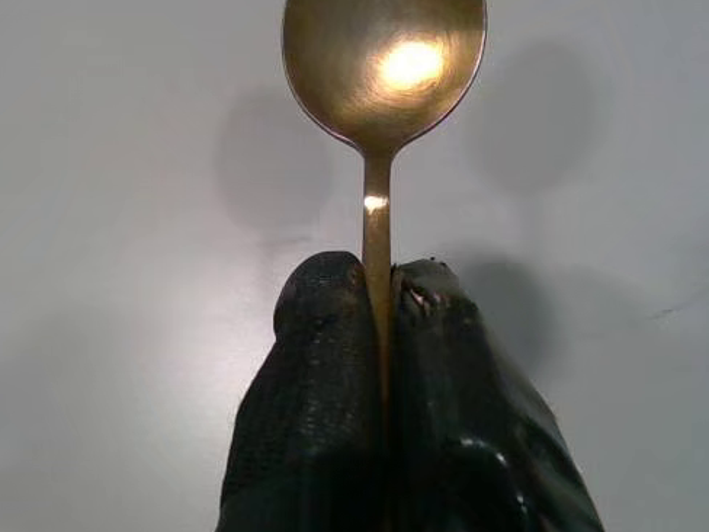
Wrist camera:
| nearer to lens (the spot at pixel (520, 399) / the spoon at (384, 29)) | The spot at pixel (520, 399). |
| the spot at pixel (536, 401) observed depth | 2.7 inches. |
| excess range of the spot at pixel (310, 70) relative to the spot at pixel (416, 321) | 1.5 inches. |
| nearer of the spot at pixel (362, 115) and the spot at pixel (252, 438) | The spot at pixel (252, 438). |
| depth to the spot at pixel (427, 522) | 2.6 inches. |
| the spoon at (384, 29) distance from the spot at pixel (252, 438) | 3.2 inches. |
